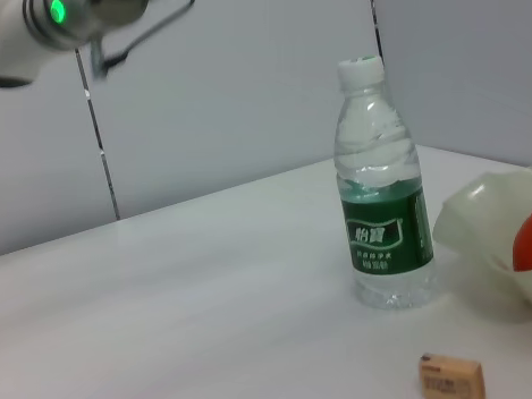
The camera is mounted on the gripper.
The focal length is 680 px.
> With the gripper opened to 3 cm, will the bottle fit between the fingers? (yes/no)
no
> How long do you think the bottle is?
17.9 cm
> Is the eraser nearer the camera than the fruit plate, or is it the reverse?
the eraser
